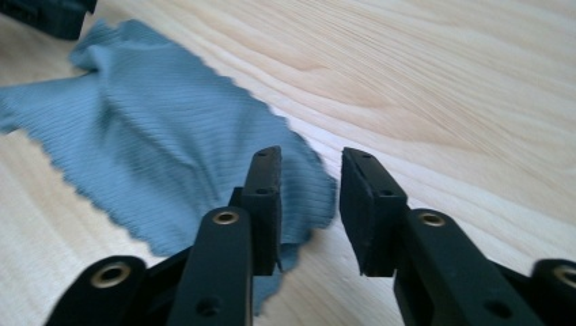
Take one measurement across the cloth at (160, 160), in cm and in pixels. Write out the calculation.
True size ~ 10.4 cm
Edge pixels: (113, 221), (226, 78)
Apparent size = sqrt((226 - 113)**2 + (221 - 78)**2) = 182 px
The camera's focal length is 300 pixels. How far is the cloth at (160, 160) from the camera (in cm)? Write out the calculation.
Distance from the camera = focal length * true size / apparent size = 300 * 10.4 / 182 = 17.1 cm
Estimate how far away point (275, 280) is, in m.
0.133
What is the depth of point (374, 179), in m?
0.082
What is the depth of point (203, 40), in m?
0.217
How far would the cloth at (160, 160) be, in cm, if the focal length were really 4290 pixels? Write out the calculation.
Distance from the camera = focal length * true size / apparent size = 4290 * 10.4 / 182 = 245.1 cm
